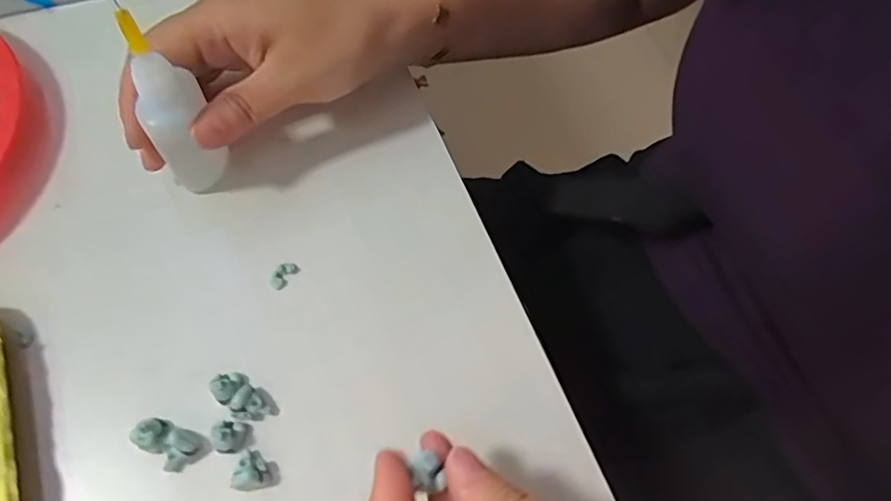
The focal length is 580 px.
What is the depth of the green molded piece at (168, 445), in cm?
21.6
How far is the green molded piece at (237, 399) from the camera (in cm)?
22.4
